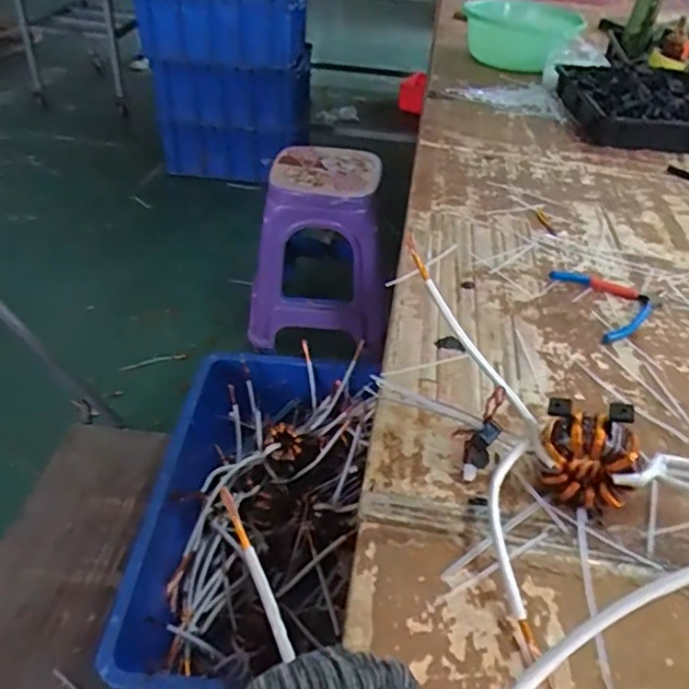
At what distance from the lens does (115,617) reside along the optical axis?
786mm

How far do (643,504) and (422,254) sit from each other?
17.21 inches

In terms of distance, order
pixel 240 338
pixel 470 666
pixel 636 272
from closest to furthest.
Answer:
pixel 470 666 < pixel 636 272 < pixel 240 338

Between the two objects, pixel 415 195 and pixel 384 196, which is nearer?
pixel 415 195

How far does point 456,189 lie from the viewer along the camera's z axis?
1.00m

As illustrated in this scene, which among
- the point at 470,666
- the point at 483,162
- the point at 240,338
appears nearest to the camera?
the point at 470,666

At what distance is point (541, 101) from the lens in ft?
4.58

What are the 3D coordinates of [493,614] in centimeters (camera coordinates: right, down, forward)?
(10.9, 19.7, 45.0)

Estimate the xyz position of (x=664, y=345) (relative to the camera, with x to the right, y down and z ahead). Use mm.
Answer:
(370, 1, 705)

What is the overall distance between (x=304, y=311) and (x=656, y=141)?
919 mm

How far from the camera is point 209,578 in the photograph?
3.345ft

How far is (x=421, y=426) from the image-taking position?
1.921 feet

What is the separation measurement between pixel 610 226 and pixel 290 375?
628 mm

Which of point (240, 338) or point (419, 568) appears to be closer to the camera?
point (419, 568)

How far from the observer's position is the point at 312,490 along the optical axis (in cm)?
108.0

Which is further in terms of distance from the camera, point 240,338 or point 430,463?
point 240,338

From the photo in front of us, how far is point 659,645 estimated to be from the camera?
43.5 centimetres

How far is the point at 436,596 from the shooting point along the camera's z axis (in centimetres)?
45.8

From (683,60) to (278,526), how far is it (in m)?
1.47

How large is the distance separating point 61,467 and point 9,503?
275 millimetres

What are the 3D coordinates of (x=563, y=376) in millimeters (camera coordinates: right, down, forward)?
(233, 34, 651)

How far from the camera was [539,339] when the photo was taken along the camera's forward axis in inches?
27.68

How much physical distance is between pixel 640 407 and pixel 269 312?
1221mm
